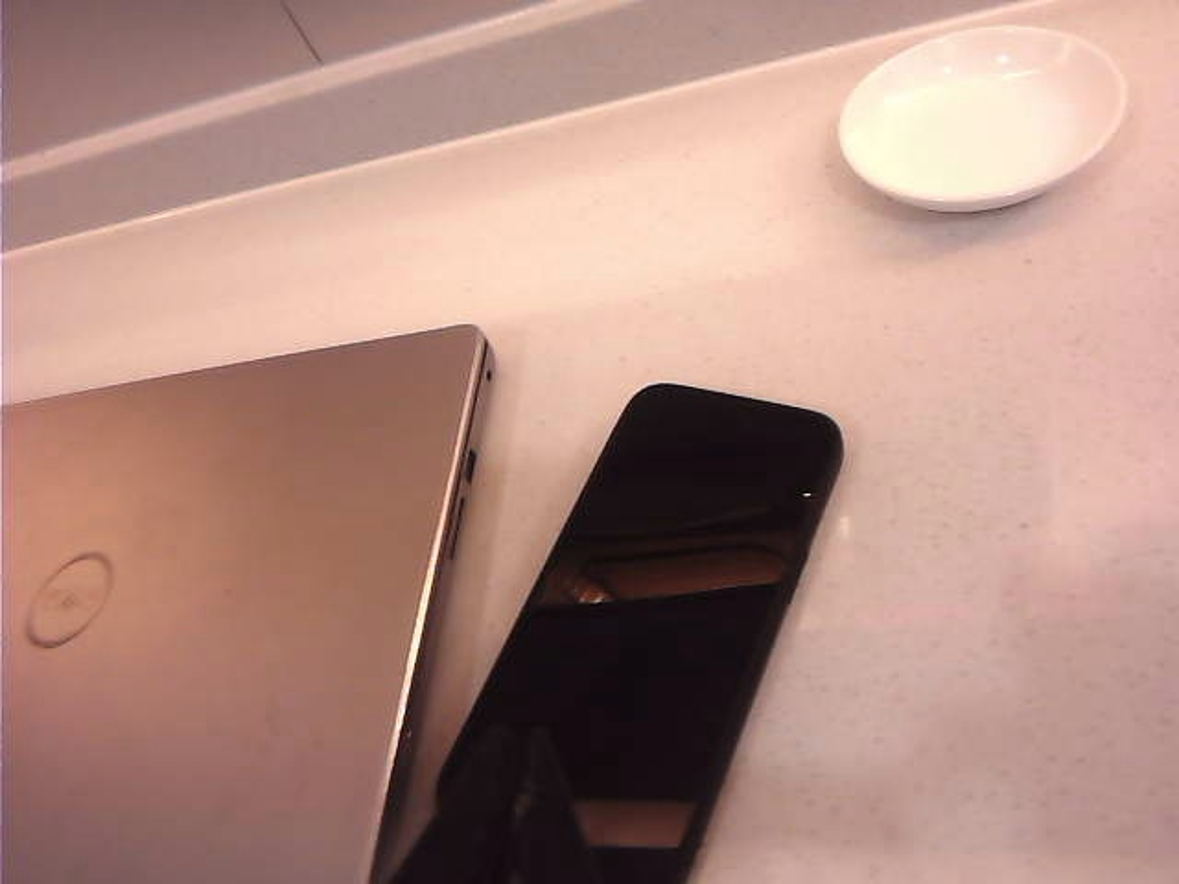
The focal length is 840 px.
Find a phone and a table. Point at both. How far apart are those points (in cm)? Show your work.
Phone: at (645, 628), depth ≈ 25.8 cm
Table: at (958, 555), depth ≈ 25.2 cm
Offset in the image plane ≈ 9.6 cm
Depth offset = 25.8 - 25.2 = 0.6 cm
Straight-line distance = sqrt(offset in the image plane^2 + depth offset^2) = sqrt(9.6^2 + 0.6^2) = 9.6 cm
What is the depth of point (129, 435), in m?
0.380
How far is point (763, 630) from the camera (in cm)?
24.7
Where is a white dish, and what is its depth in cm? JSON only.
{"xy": [980, 115], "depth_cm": 34.0}
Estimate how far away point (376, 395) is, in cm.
34.2
